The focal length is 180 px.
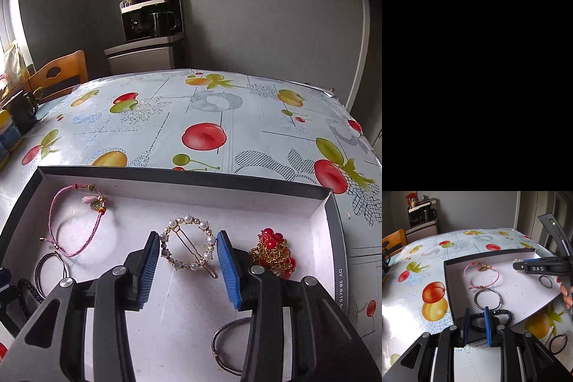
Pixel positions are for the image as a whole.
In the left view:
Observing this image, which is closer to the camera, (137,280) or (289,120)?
(137,280)

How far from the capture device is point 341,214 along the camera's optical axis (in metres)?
0.138

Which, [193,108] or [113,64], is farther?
[113,64]

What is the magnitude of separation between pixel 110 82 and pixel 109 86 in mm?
34

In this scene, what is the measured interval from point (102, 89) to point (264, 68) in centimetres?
107.6

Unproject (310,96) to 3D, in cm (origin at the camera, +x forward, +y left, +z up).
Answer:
(30.6, -27.6, 21.8)

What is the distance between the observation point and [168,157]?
0.200m

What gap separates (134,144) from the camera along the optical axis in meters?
0.219

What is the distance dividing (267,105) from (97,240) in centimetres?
31.3

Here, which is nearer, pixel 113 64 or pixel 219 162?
pixel 219 162

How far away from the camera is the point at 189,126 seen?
23.3 centimetres

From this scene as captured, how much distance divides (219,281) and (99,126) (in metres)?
0.285

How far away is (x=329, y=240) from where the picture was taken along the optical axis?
0.103 m

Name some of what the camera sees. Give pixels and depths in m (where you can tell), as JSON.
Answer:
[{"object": "red-and-gold ornament", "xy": [273, 253], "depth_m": 0.111}, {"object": "pink cord bracelet", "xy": [54, 209]}, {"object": "round pearl hair clip", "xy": [189, 244], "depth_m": 0.135}, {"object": "white floor", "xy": [136, 211], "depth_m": 0.154}, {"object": "small metal ring", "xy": [220, 350]}, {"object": "wooden chair", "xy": [57, 75], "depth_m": 0.472}]

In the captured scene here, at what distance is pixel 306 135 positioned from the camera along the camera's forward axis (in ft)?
0.704

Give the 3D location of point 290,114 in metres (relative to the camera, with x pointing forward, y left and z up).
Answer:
(0.247, -0.165, 0.125)

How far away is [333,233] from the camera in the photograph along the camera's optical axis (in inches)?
3.90

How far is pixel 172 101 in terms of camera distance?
283 mm
